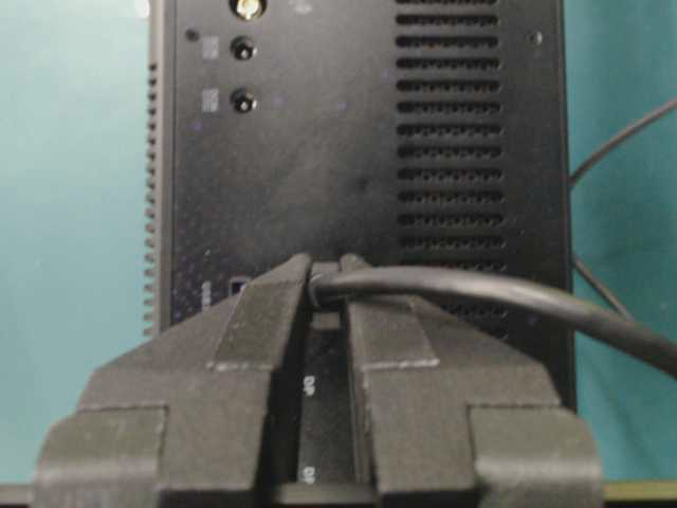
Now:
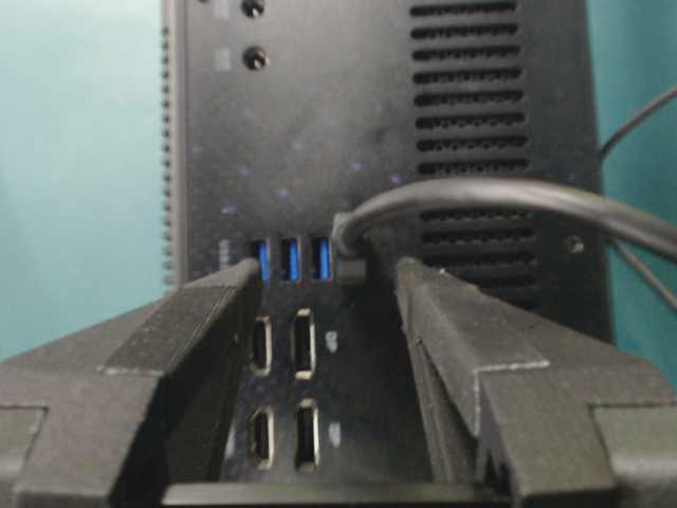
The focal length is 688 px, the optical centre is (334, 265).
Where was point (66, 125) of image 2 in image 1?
[15, 86]
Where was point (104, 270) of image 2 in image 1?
[56, 245]
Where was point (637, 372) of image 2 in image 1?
on the gripper
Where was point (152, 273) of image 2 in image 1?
[109, 251]
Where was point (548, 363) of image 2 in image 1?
on the gripper
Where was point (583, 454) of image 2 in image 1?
on the gripper
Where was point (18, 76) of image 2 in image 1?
out of view
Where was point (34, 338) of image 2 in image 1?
out of view
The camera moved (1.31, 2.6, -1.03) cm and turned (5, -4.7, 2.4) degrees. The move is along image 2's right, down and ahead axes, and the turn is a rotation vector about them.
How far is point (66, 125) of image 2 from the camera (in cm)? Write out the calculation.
Same point in image 1: (15, 86)
Lens distortion: small
Without the rotation = (15, 86) rotated by (-5, 4.7, -2.4) degrees = (80, 165)
Parallax in y = 165 − 125 = 40 px
Pixels from centre = 165 − 265 = -100 px
Depth = (focal length × move down − pixels from centre × move ahead) ÷ parallax = (688 × 2.6 − (-100) × (-1.03)) ÷ 40 = (1788.8 − 103) ÷ 40 = 1685.8 ÷ 40 = 42.1 cm
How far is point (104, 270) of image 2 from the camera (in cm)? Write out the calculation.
Same point in image 1: (56, 245)
Lens distortion: small
Without the rotation = (56, 245) rotated by (-5, 4.7, -2.4) degrees = (120, 315)
Parallax in y = 315 − 270 = 45 px
Pixels from centre = 315 − 265 = 50 px
Depth = (focal length × move down − pixels from centre × move ahead) ÷ parallax = (688 × 2.6 − 50 × (-1.03)) ÷ 45 = (1788.8 − (-51.5)) ÷ 45 = 1840.3 ÷ 45 = 40.9 cm
